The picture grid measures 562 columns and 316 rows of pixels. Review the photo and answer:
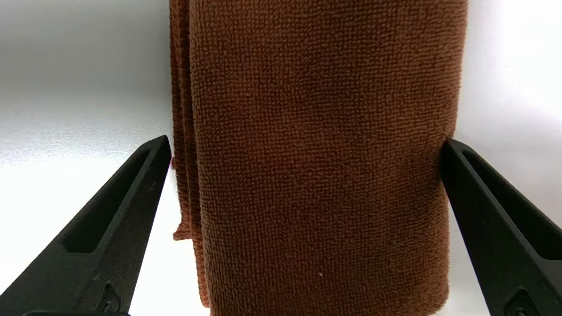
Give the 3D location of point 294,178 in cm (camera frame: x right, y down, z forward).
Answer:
(0.4, 0.7, 11.3)

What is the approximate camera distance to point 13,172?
13.3 centimetres

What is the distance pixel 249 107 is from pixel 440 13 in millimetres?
60

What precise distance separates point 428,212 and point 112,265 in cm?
10.0

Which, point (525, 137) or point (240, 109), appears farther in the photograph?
point (525, 137)

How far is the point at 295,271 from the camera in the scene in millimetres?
119

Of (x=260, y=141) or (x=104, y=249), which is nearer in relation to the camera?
(x=104, y=249)

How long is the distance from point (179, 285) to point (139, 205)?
0.246 ft

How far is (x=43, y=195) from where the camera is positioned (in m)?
0.136

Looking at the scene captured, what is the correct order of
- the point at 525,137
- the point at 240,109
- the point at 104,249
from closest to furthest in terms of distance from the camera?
the point at 104,249, the point at 240,109, the point at 525,137

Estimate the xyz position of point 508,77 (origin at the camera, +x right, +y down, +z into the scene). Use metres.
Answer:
(0.097, -0.034, 0.149)

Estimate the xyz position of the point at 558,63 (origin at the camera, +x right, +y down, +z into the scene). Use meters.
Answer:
(0.117, -0.040, 0.149)

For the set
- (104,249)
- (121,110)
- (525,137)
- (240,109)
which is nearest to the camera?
(104,249)

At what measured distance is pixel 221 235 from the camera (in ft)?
0.386

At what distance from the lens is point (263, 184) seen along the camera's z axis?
113mm

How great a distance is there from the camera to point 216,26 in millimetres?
104

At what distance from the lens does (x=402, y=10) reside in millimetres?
94

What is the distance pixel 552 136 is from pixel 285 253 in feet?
0.436

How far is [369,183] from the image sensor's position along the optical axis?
0.114 metres

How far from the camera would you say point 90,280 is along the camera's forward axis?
66 mm

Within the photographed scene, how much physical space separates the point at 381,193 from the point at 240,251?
0.169 feet
